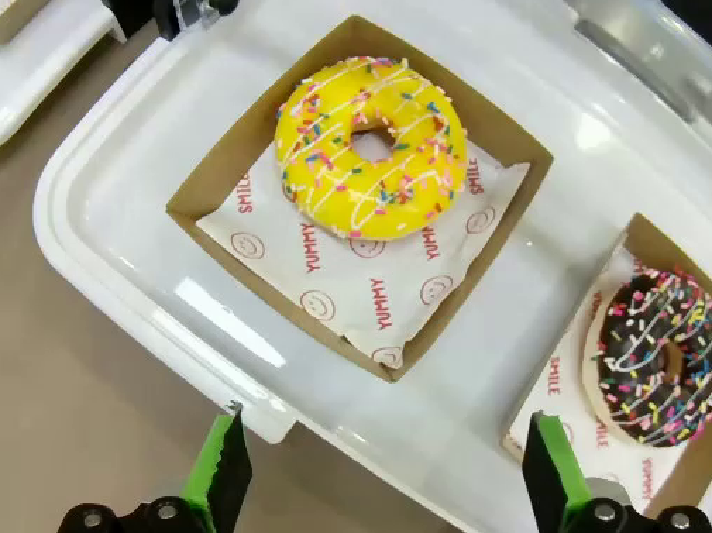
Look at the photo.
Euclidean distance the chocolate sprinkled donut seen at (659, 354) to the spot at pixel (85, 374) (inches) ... 11.4
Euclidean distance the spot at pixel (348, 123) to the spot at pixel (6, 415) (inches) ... 9.3
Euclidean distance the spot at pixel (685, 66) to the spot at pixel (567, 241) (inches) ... 5.7
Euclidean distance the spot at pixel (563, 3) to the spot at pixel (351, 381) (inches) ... 10.4
